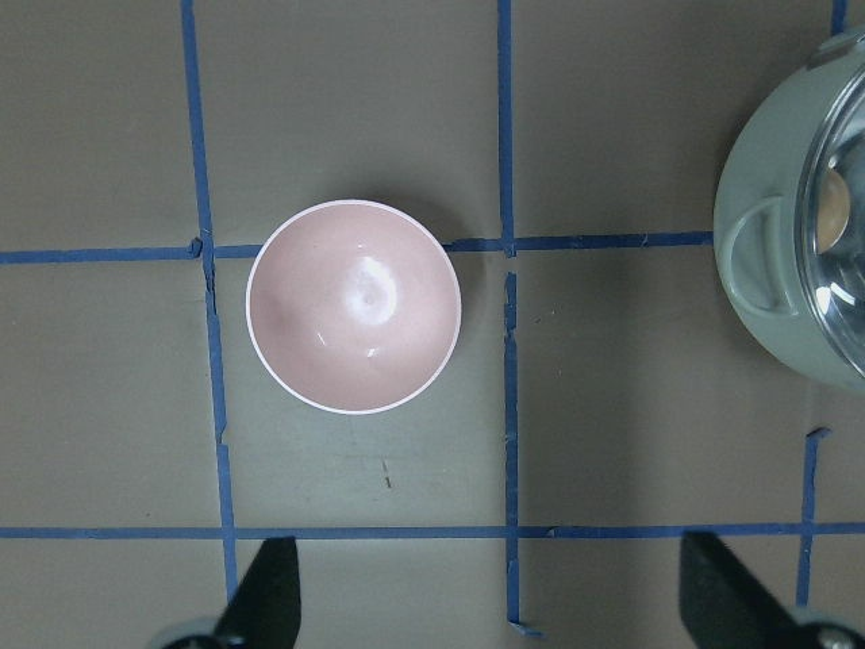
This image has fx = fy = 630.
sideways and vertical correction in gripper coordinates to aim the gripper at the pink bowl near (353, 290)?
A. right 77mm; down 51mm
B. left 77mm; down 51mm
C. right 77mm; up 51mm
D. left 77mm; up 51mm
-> D.
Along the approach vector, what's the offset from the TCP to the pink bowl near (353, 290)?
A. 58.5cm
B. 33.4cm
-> B.
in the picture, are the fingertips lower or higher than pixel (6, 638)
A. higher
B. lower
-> A.
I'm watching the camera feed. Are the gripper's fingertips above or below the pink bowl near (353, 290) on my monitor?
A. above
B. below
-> B.
